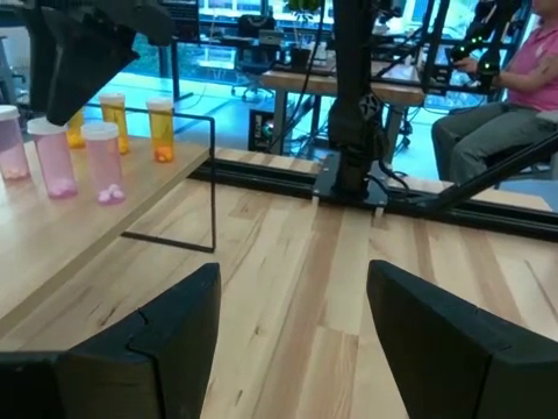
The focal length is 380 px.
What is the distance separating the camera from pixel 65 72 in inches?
9.56

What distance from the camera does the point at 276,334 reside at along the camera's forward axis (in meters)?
0.387

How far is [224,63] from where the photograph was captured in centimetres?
414.5

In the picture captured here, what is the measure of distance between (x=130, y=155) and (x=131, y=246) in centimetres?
15.9

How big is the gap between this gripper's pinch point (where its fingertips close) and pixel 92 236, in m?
0.197

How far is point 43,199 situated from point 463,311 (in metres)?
0.318

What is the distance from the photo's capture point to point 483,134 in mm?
1875

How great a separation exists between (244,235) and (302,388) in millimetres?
257

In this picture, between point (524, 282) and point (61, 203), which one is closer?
point (61, 203)

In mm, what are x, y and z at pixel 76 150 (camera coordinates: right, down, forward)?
(-221, -64, 397)

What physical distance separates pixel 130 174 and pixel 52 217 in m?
0.092

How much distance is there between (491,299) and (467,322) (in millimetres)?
463

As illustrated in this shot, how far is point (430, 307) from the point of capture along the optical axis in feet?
0.249

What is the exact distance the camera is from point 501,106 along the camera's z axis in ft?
6.263

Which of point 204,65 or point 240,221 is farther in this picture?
point 204,65

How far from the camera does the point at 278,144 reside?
79.21 inches

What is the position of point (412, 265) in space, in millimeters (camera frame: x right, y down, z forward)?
(178, 76, 514)

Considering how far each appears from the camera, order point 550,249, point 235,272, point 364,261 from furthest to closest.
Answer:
point 550,249
point 364,261
point 235,272

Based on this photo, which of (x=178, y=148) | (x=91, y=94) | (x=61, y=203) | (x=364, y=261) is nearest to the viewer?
(x=91, y=94)

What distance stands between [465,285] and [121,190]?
424 millimetres

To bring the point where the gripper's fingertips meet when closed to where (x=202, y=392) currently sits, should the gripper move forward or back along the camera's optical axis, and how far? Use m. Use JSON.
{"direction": "back", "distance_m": 0.025}

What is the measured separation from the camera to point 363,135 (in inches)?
23.23

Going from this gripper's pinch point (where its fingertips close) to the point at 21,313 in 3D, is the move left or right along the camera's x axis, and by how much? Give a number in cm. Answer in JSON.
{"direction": "left", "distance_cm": 14.3}

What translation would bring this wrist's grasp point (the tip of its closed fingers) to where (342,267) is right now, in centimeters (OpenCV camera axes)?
(7.8, 5.6, 39.1)

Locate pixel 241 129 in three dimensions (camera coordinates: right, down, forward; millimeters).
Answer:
(-338, -701, 3313)

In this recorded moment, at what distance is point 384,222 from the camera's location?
61.4 cm
